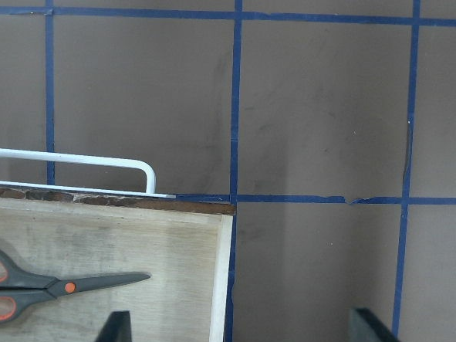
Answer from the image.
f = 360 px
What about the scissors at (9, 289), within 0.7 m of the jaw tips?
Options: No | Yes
Yes
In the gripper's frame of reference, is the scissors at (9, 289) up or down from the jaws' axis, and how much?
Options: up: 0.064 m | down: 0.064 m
down: 0.064 m
